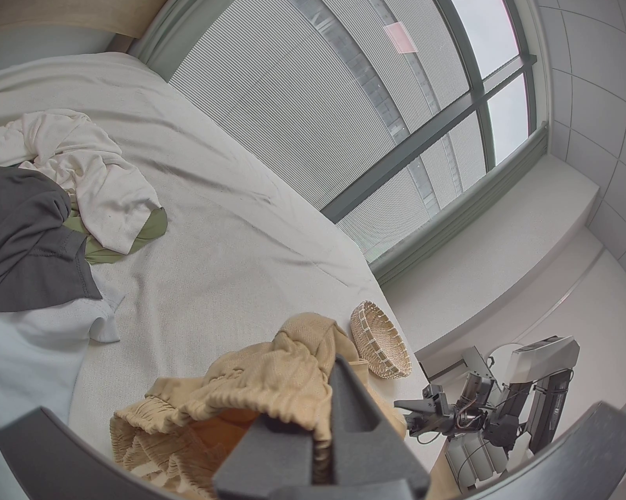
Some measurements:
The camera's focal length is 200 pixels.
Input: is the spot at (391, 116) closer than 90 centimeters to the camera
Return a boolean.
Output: false
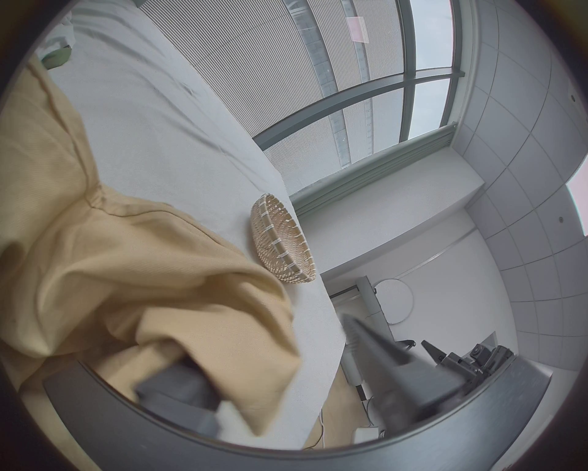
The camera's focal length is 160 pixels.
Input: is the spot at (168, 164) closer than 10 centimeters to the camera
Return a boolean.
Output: false
